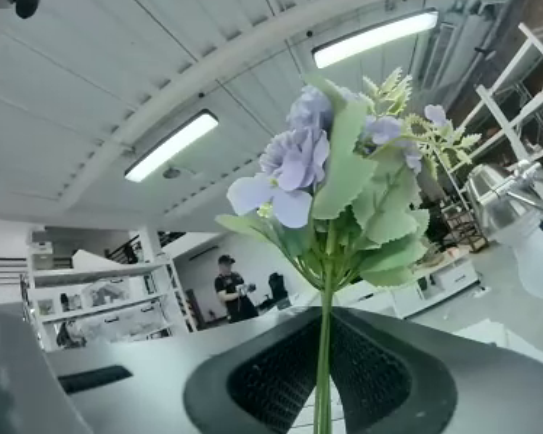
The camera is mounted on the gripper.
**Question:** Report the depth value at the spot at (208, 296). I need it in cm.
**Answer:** Somewhere near 495.2cm.

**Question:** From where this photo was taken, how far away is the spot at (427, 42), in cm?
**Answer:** About 173.5cm.

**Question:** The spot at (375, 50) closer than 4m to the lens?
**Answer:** Yep.

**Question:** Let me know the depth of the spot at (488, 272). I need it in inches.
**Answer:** Approximately 68.0in.

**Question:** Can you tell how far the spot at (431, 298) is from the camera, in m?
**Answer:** It's 1.899m away.

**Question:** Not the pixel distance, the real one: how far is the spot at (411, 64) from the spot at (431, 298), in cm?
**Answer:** About 302.9cm apart.

